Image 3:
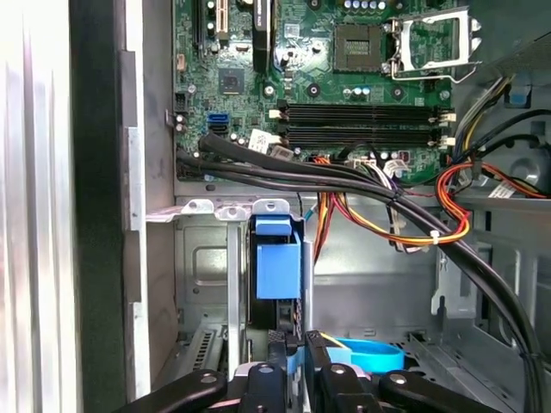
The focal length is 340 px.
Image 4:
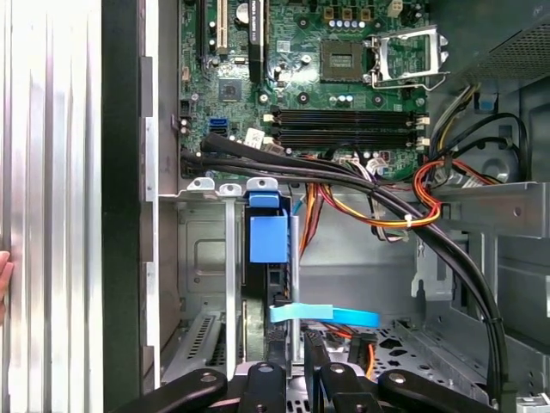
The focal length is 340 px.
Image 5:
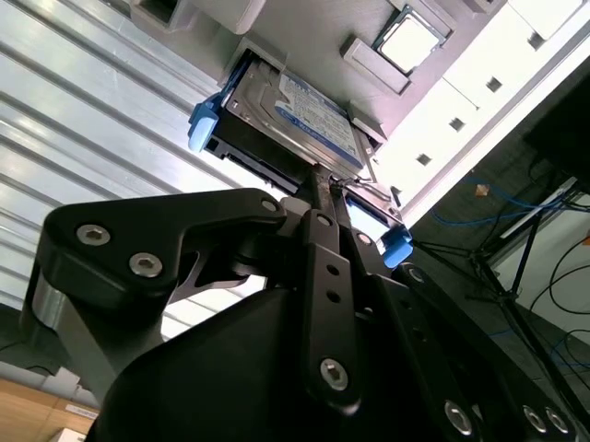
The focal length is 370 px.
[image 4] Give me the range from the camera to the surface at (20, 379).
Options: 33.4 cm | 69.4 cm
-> 33.4 cm
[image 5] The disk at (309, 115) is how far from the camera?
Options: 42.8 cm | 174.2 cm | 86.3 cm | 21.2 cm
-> 21.2 cm
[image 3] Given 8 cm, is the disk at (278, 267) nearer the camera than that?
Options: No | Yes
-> No
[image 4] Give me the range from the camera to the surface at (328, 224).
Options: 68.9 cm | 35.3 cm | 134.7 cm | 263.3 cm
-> 35.3 cm
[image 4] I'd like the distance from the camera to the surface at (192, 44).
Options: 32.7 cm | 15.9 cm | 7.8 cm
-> 32.7 cm
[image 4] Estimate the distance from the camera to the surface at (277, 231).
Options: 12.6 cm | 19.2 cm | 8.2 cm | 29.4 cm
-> 19.2 cm
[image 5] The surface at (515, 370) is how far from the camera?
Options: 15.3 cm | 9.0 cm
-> 9.0 cm
